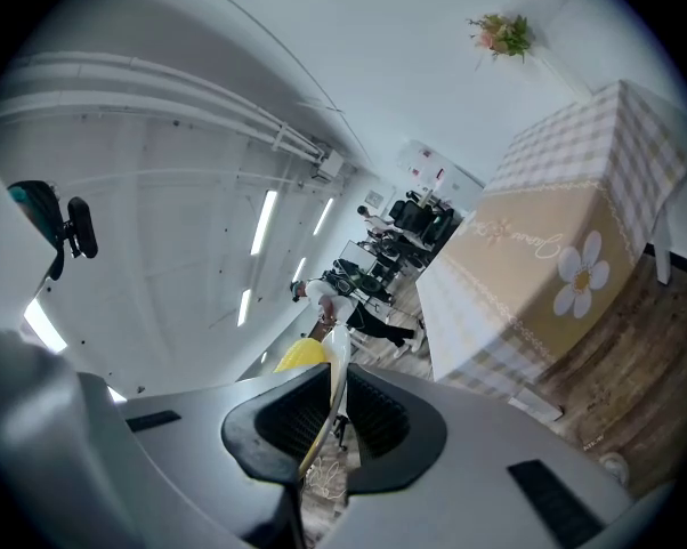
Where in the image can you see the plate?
(336, 363)

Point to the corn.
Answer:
(297, 353)

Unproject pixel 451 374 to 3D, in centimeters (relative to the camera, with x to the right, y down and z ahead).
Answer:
(22.7, 21.0, 29.4)

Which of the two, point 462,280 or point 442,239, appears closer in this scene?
point 462,280

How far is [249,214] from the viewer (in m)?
3.095

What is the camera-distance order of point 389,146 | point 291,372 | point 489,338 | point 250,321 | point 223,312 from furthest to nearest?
1. point 250,321
2. point 223,312
3. point 389,146
4. point 489,338
5. point 291,372

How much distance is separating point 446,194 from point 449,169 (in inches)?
9.08

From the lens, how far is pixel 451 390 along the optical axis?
62 millimetres

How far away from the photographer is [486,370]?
266 millimetres

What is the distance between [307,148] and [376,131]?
52.65 inches

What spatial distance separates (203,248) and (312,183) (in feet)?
9.029

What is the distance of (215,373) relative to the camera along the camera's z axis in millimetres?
3444

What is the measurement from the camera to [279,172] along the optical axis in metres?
3.070

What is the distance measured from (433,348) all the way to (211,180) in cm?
322.3

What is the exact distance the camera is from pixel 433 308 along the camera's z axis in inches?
20.81

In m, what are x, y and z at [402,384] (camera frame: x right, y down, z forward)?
(0.029, 0.054, 0.074)

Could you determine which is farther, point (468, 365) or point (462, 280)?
point (462, 280)

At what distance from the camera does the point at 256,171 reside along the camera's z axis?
8.540 ft

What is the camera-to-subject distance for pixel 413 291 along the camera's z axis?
2923 millimetres
